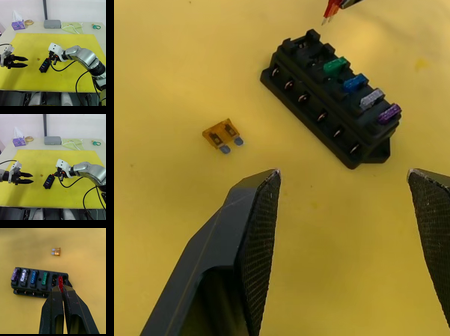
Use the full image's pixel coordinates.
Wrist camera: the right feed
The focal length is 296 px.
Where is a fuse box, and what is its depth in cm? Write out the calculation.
Location: (332, 103)
Endpoints: (280, 46), (389, 154)
Apparent size = sqrt((389 - 280)^2 + (154 - 46)^2) = 153 px
True size ≈ 10.8 cm
Depth = focal length * true size / apparent size = 296 * 10.8 / 153 = 20.9 cm
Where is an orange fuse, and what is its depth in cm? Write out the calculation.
Location: (222, 135)
Endpoints: (211, 145), (237, 128)
Apparent size = sqrt((237 - 211)^2 + (145 - 128)^2) = 31 px
True size ≈ 1.9 cm
Depth = focal length * true size / apparent size = 296 * 1.9 / 31 = 18.1 cm
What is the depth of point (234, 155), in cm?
18.3
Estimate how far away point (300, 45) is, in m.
0.209
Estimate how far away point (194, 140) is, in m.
0.179
